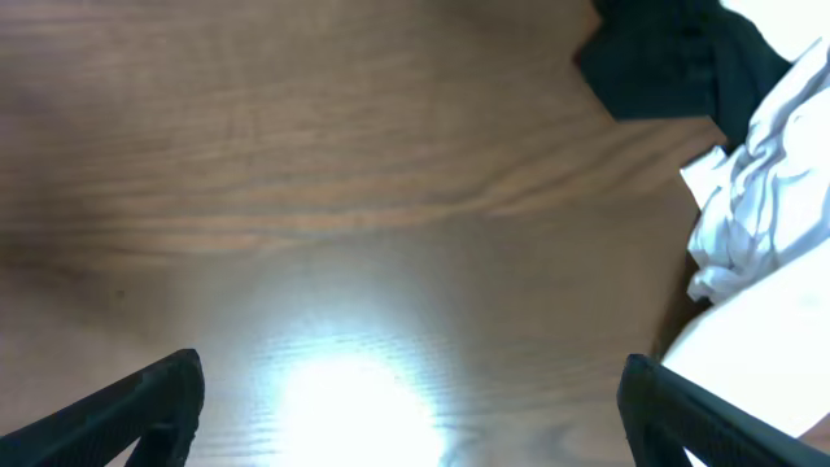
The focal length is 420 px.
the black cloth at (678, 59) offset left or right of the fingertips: 19.7 centimetres to the right
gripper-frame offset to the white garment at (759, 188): 24.8 centimetres to the right, 2.5 centimetres down and 21.4 centimetres forward
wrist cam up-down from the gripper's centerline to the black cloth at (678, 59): 5.9 centimetres up
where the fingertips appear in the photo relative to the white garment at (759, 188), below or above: below
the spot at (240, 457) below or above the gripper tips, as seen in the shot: below
